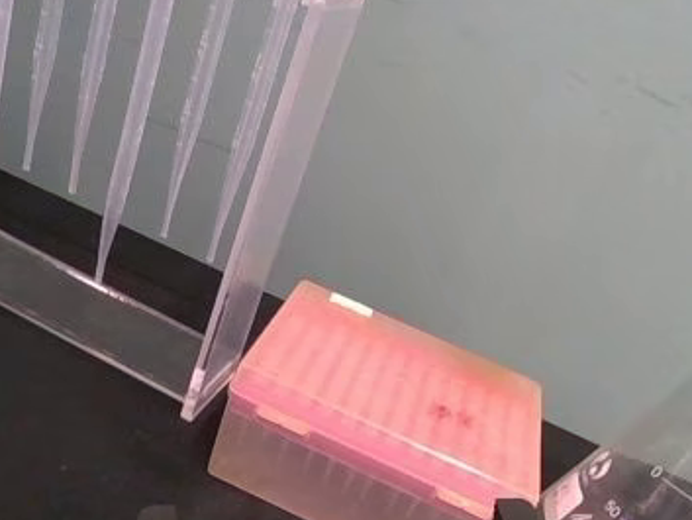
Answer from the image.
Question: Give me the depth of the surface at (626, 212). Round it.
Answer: 67cm.

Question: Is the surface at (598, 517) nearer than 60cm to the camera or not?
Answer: Yes

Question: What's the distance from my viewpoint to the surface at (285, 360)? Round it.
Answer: Roughly 29cm.

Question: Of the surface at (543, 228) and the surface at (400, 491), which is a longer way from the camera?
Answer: My answer is the surface at (543, 228).

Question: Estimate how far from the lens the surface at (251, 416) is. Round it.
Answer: Estimated at 28cm.

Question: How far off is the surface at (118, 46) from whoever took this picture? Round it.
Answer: It's 72cm away.

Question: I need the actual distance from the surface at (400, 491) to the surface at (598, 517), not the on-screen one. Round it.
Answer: Straight line: 7cm.

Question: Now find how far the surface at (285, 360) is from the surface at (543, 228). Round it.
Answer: Best guess: 45cm.

